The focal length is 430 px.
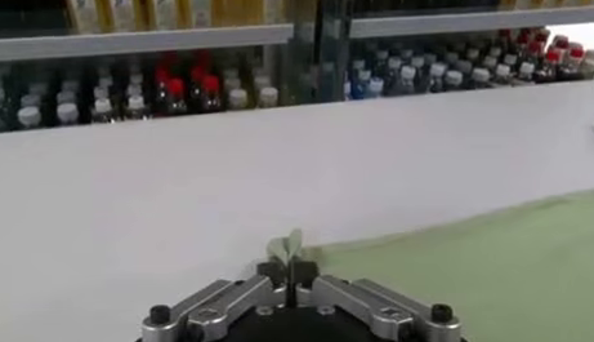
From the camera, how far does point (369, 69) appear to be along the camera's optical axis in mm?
1116

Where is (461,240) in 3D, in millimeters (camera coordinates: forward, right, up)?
(261, 97, -41)

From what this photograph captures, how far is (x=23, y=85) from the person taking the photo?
2.976 feet

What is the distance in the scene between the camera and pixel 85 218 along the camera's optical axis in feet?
0.817

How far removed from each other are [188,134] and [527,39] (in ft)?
4.131

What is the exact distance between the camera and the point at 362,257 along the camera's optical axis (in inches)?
9.57

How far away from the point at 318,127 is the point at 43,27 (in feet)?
2.169

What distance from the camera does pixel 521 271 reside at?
245 mm

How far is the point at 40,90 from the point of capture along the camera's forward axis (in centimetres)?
88.9

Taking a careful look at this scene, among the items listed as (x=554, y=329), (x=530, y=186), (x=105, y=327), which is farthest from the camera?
(x=530, y=186)

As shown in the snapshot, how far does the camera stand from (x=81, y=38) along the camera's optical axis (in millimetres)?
748

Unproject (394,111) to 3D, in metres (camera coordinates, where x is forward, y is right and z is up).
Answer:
(0.394, 0.088, 0.054)

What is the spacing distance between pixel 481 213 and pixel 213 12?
707 mm

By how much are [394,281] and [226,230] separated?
0.324ft

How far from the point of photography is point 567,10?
1.072 meters

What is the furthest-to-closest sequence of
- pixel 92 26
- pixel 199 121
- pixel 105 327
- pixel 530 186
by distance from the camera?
pixel 92 26 → pixel 199 121 → pixel 530 186 → pixel 105 327

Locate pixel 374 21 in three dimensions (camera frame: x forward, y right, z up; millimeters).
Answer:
(923, 163, 320)

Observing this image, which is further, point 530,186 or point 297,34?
point 297,34

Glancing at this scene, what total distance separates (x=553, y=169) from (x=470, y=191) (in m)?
0.081

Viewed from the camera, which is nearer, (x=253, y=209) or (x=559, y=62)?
(x=253, y=209)

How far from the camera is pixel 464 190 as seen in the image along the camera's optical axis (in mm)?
304

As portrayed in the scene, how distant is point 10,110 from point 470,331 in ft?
3.083

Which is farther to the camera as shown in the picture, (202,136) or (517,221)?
(202,136)
